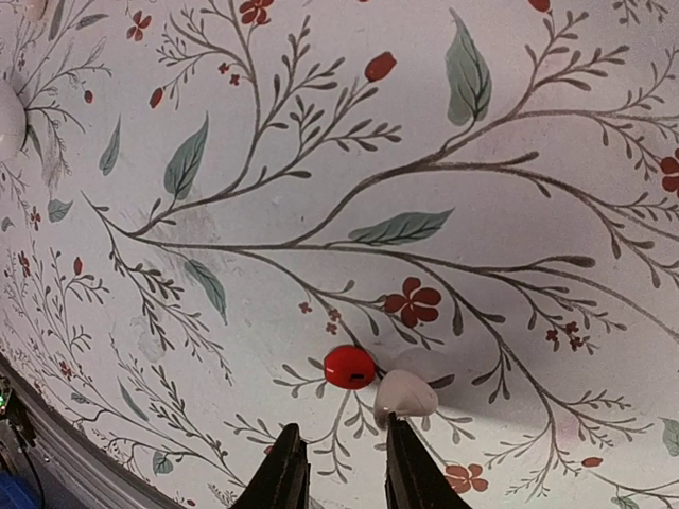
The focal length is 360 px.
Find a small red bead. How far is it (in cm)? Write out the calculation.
Pixel: (347, 365)
Edges: (324, 367), (375, 367)
Size in pixels = 375 − 324 = 51 px
Physical size ≈ 1.6 cm
Depth = focal length × physical size ÷ size in pixels = 360 × 1.6 ÷ 51 = 11.3 cm
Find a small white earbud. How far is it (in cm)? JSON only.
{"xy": [404, 395], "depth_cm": 10.4}
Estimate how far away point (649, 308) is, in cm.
7.8
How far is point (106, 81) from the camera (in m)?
0.121
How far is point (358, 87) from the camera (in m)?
0.092
